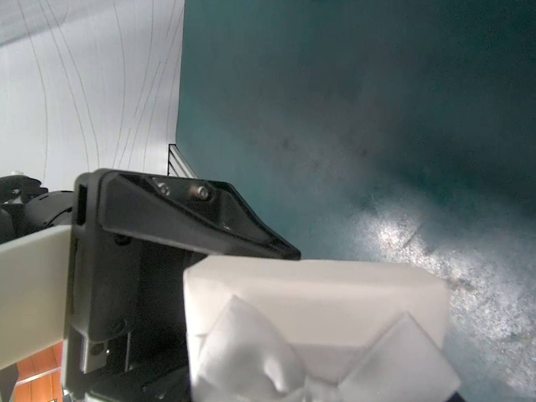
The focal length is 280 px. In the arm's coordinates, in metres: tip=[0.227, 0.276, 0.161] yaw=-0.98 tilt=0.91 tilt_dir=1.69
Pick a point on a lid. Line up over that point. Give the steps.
Lid: at (308, 293)
Going straight down, the gripper lands at: (305, 373)
Offset right in the image ≈ 0.016 m
Offset up in the image ≈ 0.034 m
Image right, in the arm's axes = (cos(yaw), sin(yaw)) = (cos(-0.98), sin(-0.98)) = (0.557, -0.830)
Image up, in the arm's axes = (-sin(yaw), cos(yaw)) = (0.830, 0.557)
Move = offset right × image right + offset up × image up = 0.016 × (0.557, -0.830) + 0.034 × (0.830, 0.557) = (0.037, 0.006) m
Goal = tip + move = (0.227, 0.276) + (0.037, 0.006) = (0.264, 0.282) m
Length of the move = √(0.037² + 0.006²) = 0.037 m
Lined up already (within 0.02 m)? 0.037 ≥ 0.02, so no
